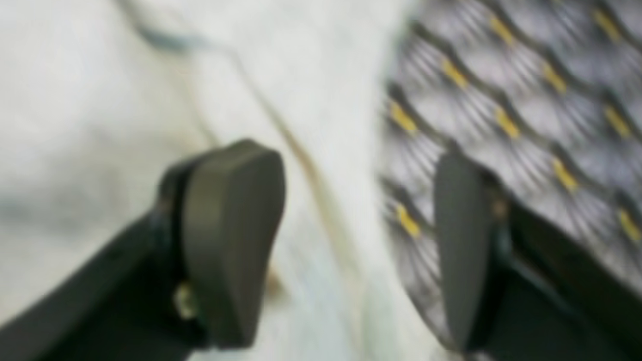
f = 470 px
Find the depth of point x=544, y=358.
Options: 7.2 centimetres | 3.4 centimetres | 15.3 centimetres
7.2 centimetres
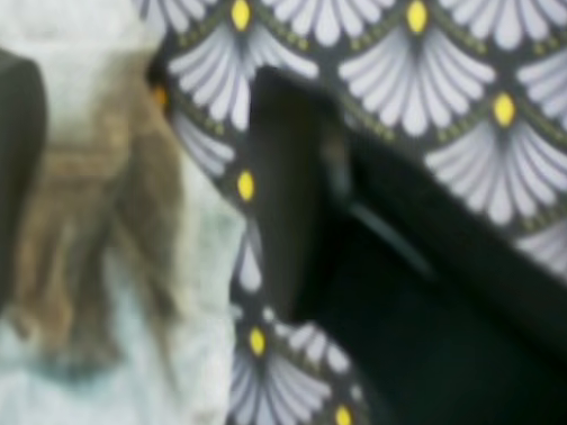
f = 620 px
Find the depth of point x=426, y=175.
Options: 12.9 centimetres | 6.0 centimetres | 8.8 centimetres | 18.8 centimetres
8.8 centimetres
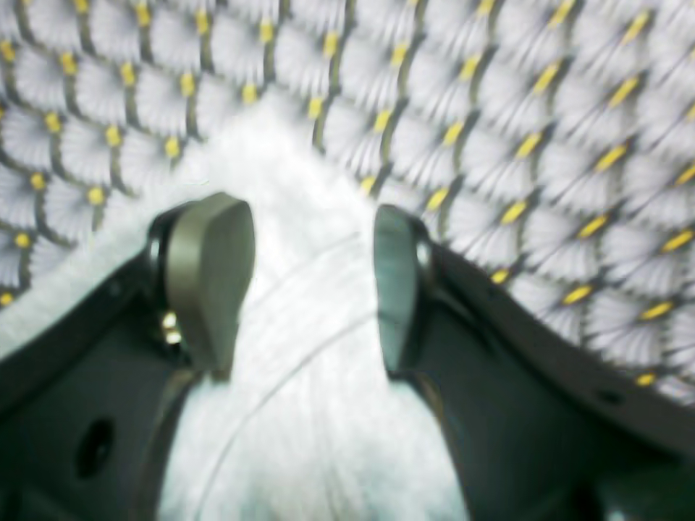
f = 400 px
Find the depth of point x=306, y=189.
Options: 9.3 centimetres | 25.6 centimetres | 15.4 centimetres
15.4 centimetres
